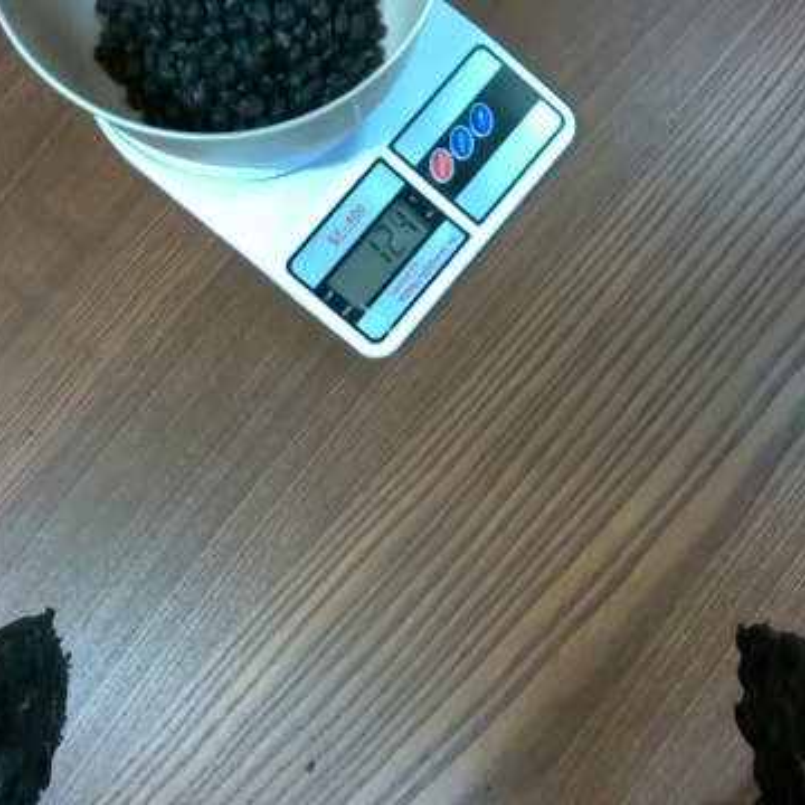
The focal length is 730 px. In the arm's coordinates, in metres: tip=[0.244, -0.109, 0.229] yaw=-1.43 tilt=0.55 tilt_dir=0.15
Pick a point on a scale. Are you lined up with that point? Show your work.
Scale: pixel (363, 226)
Where the gripper would land: (421, 528)
Gap right in the picture ≈ -0.026 m
Gap up in the picture ≈ 0.135 m
Picture right, in the arm's axes = (cos(yaw), sin(yaw)) = (cos(-1.43), sin(-1.43)) = (0.140, -0.990)
Picture up, in the arm's axes = (-sin(yaw), cos(yaw)) = (0.990, 0.140)
Move = gap right · picture right + gap up · picture up = -0.026 · (0.140, -0.990) + 0.135 · (0.990, 0.140) = (0.130, 0.045) m
New position = tip + move = (0.244, -0.109) + (0.130, 0.045) = (0.374, -0.064) m
Distance to move = √(0.130² + 0.045²) = 0.138 m
Lined up (within 0.02 m)? 0.138 ≥ 0.02, so no
